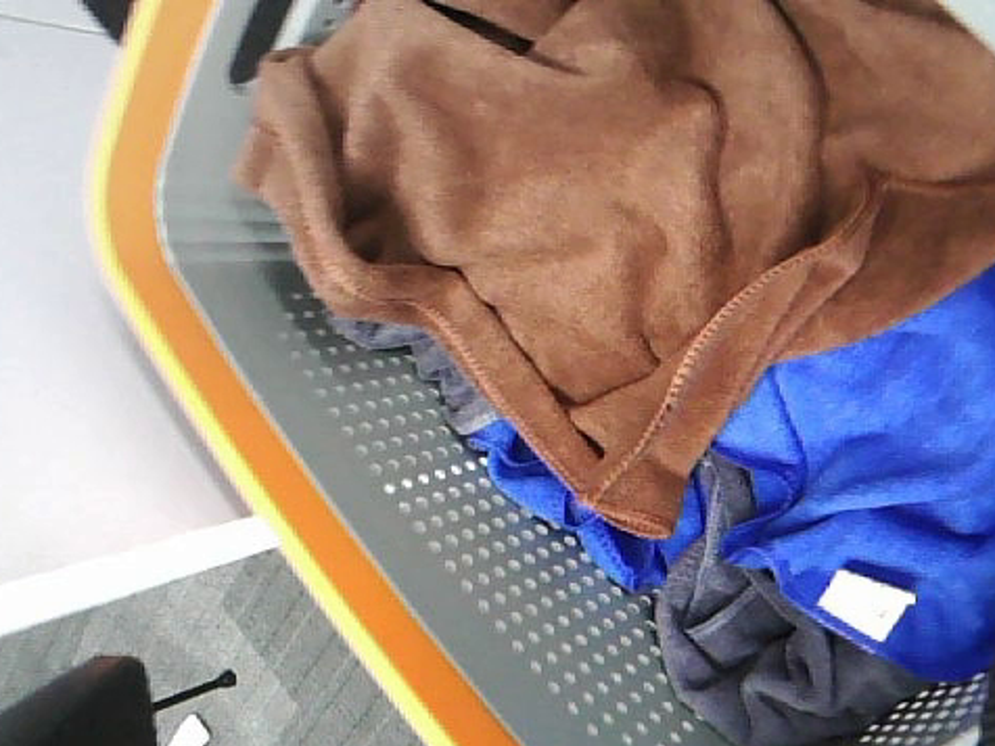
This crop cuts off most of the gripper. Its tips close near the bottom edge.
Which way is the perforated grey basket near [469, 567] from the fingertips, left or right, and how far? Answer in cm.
3.6 cm left.
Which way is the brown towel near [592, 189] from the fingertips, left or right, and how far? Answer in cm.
1.5 cm right.
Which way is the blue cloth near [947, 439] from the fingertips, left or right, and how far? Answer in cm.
13.6 cm right.
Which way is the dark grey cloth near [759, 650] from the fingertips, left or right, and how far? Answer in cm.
8.2 cm right.
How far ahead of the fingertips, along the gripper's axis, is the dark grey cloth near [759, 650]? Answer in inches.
10.3 in.
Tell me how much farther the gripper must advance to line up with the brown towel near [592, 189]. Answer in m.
0.318 m.
